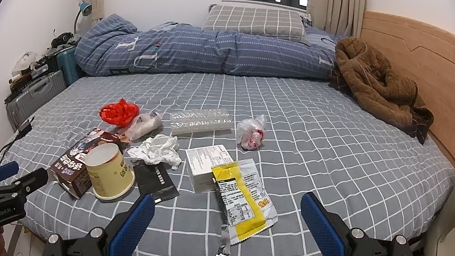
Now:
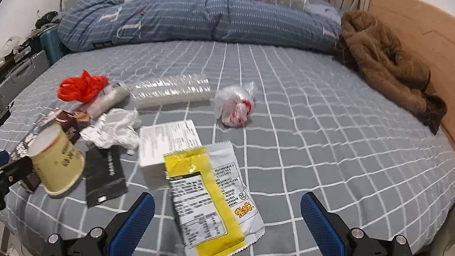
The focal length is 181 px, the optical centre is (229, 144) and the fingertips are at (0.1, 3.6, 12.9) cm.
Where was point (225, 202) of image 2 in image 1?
[252, 197]
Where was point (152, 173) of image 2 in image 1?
[202, 179]
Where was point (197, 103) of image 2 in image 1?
[221, 132]
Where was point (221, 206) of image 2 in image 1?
[249, 199]
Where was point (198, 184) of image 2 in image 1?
[234, 186]
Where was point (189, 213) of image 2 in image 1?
[231, 203]
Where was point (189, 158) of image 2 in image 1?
[227, 169]
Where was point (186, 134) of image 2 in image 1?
[221, 154]
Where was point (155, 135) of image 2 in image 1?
[198, 155]
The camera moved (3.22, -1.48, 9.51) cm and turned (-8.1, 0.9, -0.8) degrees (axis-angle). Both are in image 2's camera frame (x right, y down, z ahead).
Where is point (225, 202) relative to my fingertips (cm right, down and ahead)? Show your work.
In image 1: (252, 197)
Lens distortion: small
Without the rotation = (252, 197) rotated by (8.1, -0.9, 0.8) degrees = (248, 170)
Shift in y = 170 - 202 = -32 px
Pixels from centre = 170 - 144 = 26 px
Depth = (focal length * move down - pixels from centre * move ahead) / shift = (181 * (-1.48) - 26 * 9.51) / (-32) = (-267.88 - 247.26) / (-32) = -515.14 / (-32) = 16.1 cm
Right of the camera = (x - centre x) * depth / focal length = (225 - 229) * 16.1 / 181 = -0.4 cm
Down from the camera = (y - centre y) * depth / focal length = (202 - 144) * 16.1 / 181 = 5.2 cm
From the fingertips = (right, down, depth) - fingertips = (-0.4, 5.2, 16.1) - (0.1, 3.6, 12.9) = (-0.5, 1.6, 3.2) cm
Would closing now pinch that exact spot? no
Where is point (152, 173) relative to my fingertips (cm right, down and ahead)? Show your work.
In image 1: (202, 179)
Lens distortion: too large to triangulate
Depth by eye ≈ 17.3 cm
Right of the camera ≈ -7.9 cm
Down from the camera ≈ 2.9 cm
From the fingertips = (right, down, depth) - fingertips = (-7.9, 2.9, 17.3) - (0.1, 3.6, 12.9) = (-8.0, -0.7, 4.4) cm
Would closing now pinch that exact spot? no
